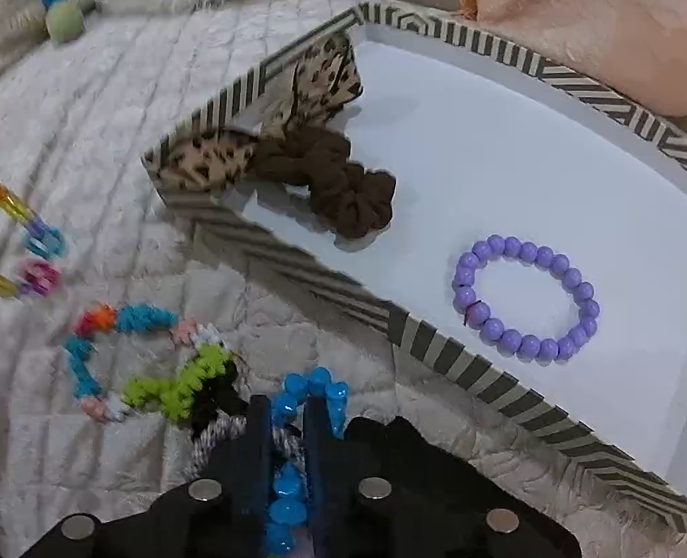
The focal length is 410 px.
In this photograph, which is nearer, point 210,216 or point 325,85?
point 210,216

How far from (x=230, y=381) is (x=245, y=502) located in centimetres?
8.3

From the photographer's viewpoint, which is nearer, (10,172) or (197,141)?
(197,141)

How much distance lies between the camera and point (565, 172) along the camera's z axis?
0.721 feet

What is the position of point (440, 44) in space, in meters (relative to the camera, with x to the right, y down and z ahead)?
(0.079, -0.176, 0.270)

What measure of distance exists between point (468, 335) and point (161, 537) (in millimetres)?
143

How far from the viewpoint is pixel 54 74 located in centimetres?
34.0

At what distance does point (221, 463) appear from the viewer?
81mm

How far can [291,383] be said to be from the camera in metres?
0.15

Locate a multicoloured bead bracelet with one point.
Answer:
[135,325]

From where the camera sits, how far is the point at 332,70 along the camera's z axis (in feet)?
0.68

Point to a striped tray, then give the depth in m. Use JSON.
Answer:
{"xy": [321, 285], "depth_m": 0.163}

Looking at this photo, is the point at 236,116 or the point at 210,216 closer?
the point at 210,216

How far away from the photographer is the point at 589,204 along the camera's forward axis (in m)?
0.21

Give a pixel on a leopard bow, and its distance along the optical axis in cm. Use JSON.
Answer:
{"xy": [321, 79], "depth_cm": 20.9}

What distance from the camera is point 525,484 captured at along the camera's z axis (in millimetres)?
137

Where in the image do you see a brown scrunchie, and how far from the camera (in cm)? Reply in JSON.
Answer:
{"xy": [335, 186], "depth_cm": 18.2}

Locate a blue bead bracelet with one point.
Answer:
(308,389)

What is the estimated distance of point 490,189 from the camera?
21.1 cm

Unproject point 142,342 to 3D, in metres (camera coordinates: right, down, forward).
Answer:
(-0.090, 0.028, 0.169)

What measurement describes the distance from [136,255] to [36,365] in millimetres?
79

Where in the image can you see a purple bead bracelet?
(528, 299)

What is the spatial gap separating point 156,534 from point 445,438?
0.12 m
